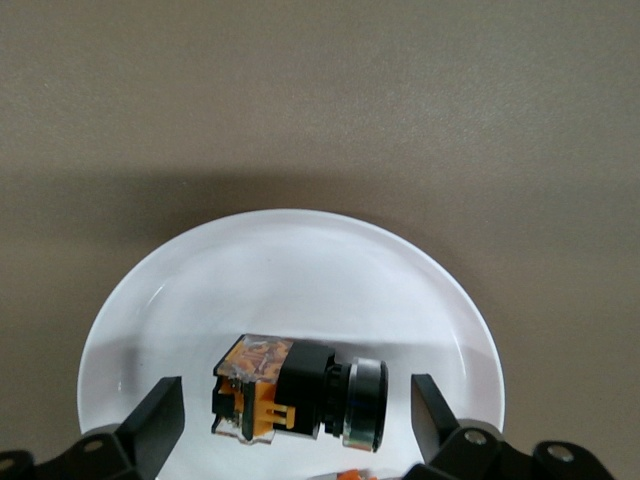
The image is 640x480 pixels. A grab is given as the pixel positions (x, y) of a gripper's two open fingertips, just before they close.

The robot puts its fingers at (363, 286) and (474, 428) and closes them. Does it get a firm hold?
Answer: No

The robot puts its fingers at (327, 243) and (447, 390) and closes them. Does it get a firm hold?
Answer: No

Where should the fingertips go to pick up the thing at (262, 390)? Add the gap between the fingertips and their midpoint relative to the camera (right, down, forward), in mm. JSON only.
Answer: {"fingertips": [[210, 342], [387, 406]], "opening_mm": 83, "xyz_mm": [-9, 59, 170]}

